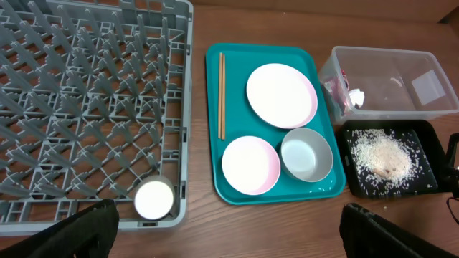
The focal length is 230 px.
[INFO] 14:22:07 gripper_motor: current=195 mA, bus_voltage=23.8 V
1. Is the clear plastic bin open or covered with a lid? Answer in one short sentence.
The clear plastic bin is open.
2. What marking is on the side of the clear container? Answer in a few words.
A pale rectangular label
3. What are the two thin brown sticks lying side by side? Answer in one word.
Chopsticks
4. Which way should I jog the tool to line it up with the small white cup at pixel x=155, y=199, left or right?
Left.
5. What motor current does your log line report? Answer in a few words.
195 mA
